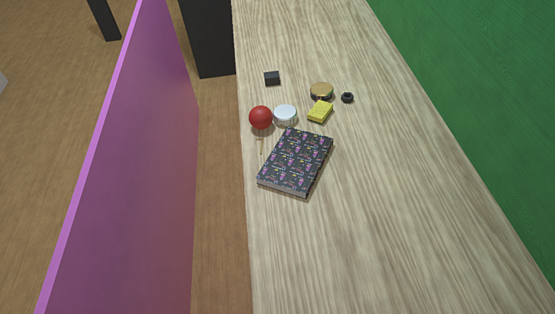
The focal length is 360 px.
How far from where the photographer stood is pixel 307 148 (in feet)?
3.693

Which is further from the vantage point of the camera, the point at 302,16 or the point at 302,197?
the point at 302,16

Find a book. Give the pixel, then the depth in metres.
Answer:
(295,162), 1.091 metres

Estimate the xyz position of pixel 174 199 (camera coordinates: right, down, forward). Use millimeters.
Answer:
(-445, 182, 1565)

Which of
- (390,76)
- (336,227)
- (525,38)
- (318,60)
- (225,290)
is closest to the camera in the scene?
(525,38)

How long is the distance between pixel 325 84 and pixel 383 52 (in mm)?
360

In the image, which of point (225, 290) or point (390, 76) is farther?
point (225, 290)

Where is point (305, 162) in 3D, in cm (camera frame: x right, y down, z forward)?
(8.4, 1.7, 108.8)

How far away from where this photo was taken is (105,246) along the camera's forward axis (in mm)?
897

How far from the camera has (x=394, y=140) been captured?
1158mm

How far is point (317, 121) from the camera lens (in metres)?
1.232

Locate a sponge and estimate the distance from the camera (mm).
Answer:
(320, 112), 1238 mm

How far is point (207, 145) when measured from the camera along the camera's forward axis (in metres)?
2.247

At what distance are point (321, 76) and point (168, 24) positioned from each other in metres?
0.975

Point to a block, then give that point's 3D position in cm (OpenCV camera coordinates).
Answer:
(271,78), at (-2.1, -29.8, 138.0)

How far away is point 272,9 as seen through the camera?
6.025 feet

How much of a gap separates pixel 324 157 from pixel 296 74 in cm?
47.6

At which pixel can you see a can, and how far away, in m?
(321, 91), 1.299 m

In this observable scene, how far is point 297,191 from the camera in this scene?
1.026 meters

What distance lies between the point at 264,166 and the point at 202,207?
3.110ft

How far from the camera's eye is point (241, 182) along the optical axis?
2025mm
